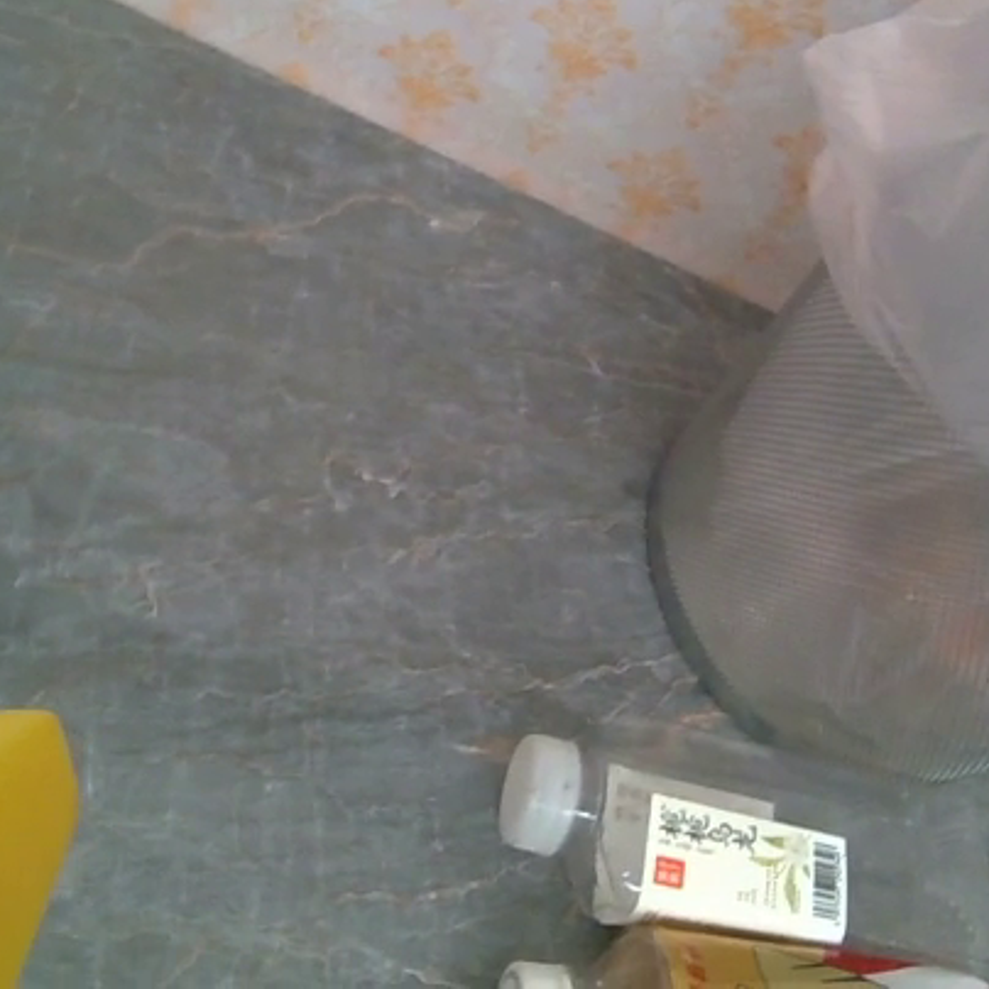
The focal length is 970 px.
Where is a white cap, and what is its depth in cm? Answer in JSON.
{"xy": [539, 799], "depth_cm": 33.9}
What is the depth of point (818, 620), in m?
0.39
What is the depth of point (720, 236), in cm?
56.8
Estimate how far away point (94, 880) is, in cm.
31.2
